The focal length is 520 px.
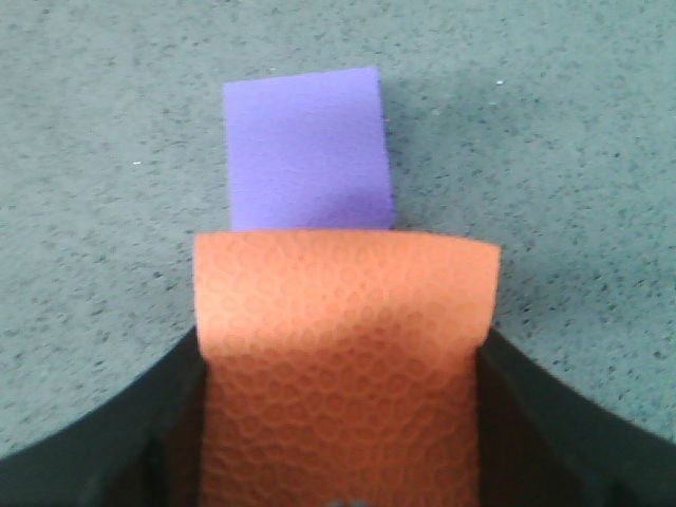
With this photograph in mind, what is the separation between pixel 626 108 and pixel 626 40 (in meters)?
0.036

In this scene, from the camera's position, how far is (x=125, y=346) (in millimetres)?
243

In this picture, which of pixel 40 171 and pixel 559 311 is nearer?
pixel 559 311

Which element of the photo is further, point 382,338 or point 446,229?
point 446,229

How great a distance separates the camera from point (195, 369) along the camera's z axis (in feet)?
0.298

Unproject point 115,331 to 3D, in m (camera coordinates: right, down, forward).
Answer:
(-0.105, 0.047, 0.245)

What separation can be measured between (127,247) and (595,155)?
0.756 feet

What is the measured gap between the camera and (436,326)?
0.098 m

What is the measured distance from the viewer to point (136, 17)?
27.5cm

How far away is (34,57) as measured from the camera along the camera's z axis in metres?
0.273

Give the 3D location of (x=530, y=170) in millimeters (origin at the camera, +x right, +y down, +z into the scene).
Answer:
(93, -29, 252)

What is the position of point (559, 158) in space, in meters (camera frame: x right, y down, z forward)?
(0.107, -0.034, 0.252)

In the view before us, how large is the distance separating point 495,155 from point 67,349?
22.4cm

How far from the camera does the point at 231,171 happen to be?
196 millimetres

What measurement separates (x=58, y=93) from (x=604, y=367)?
296mm

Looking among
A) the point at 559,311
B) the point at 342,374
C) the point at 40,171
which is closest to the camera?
the point at 342,374

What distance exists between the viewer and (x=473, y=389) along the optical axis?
0.098 meters

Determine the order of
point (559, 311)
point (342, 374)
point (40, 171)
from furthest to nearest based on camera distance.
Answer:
1. point (40, 171)
2. point (559, 311)
3. point (342, 374)

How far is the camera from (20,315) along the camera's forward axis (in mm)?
248

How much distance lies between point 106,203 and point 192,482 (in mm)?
198

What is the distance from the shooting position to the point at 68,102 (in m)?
0.267

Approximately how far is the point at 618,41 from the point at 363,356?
0.245m

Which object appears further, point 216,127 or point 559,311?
point 216,127
